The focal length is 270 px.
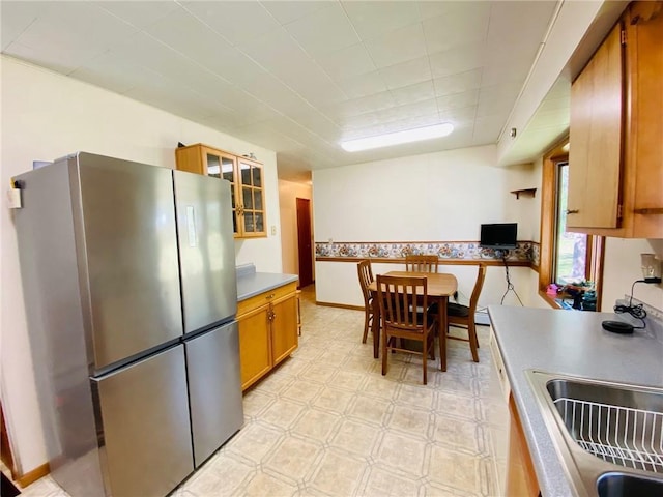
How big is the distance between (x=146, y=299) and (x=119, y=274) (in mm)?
175

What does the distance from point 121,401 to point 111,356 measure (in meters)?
0.22

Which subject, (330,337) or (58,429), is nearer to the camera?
(58,429)

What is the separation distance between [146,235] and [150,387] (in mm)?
760

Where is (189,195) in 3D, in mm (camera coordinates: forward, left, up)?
(1542, 803, 301)

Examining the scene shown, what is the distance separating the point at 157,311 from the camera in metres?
1.39

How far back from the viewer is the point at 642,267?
1.24 m

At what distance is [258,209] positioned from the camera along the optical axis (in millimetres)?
2891

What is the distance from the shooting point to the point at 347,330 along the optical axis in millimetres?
3652

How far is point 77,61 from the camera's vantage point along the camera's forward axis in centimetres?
157

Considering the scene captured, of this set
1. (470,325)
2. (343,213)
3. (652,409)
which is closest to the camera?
(652,409)

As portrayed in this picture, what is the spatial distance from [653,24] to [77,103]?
109 inches

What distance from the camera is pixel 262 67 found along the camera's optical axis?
172 centimetres

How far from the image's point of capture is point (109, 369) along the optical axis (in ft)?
4.06

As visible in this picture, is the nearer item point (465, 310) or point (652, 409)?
point (652, 409)

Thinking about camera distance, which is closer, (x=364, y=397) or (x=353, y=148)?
(x=364, y=397)

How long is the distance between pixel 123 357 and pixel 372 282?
95.0 inches

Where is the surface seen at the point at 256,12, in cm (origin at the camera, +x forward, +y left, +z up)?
(128, 35, 110)

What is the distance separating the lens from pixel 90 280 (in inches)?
45.6

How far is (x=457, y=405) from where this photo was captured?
6.88 feet

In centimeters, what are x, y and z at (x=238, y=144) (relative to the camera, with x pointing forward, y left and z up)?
(304, 103, 116)

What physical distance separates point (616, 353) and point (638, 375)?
0.17 metres

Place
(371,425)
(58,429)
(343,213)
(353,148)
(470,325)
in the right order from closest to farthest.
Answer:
(58,429) → (371,425) → (470,325) → (353,148) → (343,213)
